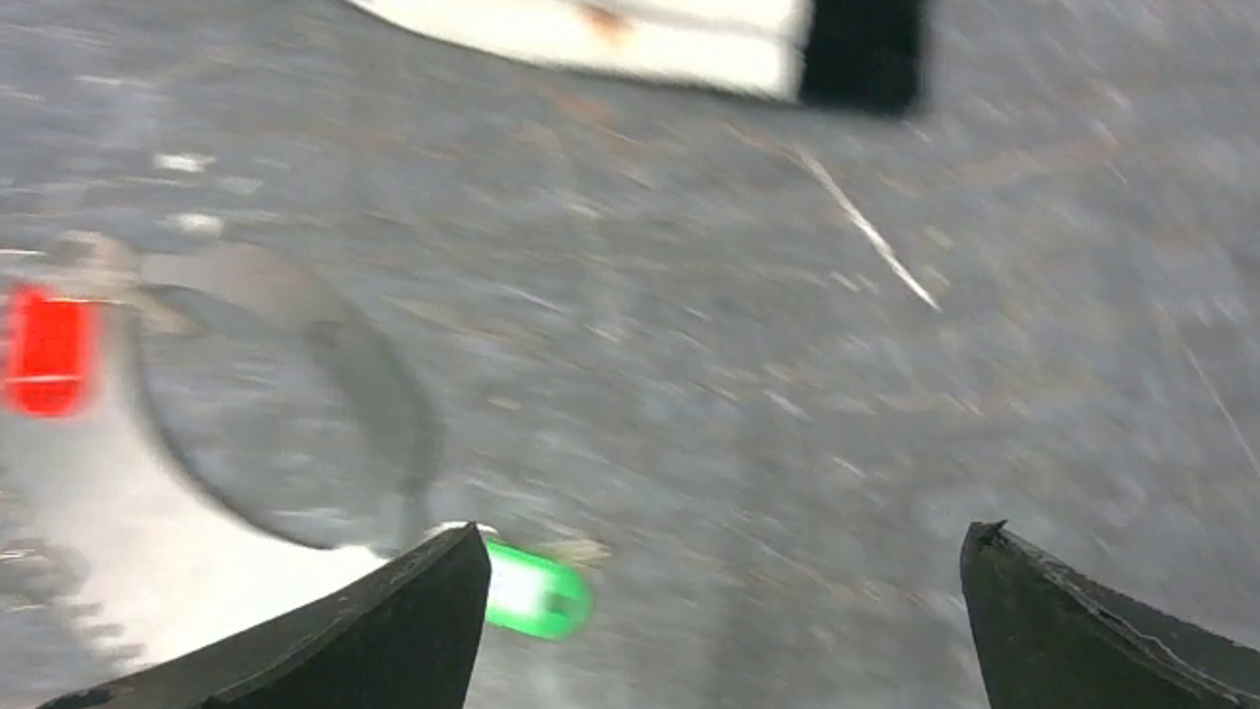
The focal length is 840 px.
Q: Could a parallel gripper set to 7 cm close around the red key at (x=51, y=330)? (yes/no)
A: yes
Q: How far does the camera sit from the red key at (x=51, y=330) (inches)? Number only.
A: 10.6
